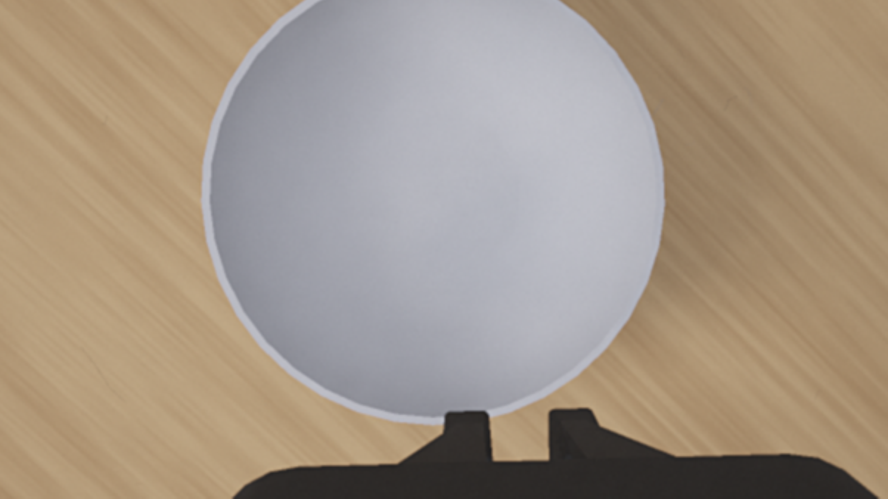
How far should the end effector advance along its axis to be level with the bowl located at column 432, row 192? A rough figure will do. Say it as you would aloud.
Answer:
Fourteen centimetres
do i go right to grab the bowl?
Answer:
No
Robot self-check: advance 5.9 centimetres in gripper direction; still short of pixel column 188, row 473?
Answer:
Yes
